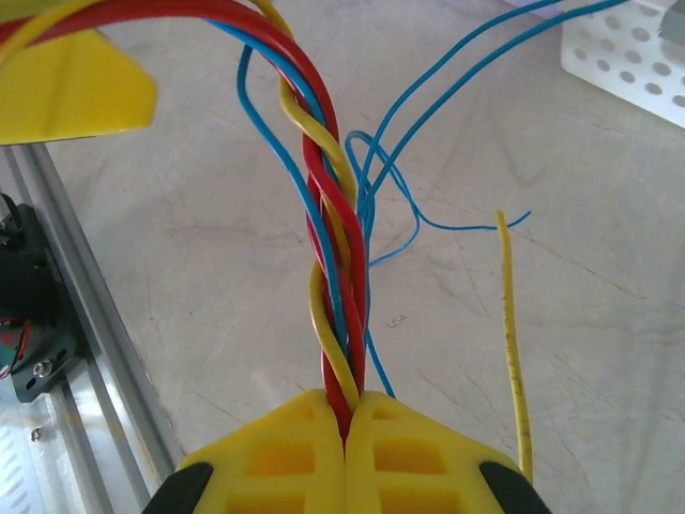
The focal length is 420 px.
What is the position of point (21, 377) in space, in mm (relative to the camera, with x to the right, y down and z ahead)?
(-257, 97, 340)

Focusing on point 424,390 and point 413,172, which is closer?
point 424,390

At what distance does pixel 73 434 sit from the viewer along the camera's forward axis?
31.4 centimetres

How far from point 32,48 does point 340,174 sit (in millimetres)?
104

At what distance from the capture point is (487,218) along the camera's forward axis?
252mm

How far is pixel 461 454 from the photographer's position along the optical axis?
65 millimetres

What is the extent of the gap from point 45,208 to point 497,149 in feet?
1.397

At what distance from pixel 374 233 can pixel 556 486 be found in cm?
16.8

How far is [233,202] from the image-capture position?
0.330m

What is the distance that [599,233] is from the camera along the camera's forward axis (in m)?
0.227

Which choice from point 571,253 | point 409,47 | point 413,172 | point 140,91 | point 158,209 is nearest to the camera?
point 140,91

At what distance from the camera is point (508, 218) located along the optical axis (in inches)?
9.76

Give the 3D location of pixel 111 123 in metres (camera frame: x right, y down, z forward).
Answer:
(-0.072, -0.043, 0.133)

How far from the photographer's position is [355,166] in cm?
29.9

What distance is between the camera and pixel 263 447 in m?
0.071

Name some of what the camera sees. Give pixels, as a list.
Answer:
- cables (334, 269)

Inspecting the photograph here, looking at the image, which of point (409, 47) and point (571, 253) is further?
point (409, 47)

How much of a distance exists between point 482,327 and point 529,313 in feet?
0.085
